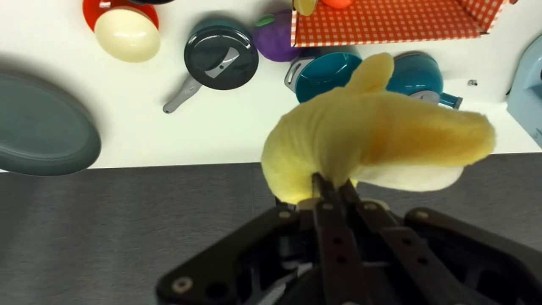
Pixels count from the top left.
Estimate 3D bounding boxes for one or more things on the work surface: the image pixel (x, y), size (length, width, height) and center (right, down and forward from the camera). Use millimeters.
1. teal toy pot: [220, 53]; [181, 109, 33]; [-112, -143, 488] mm

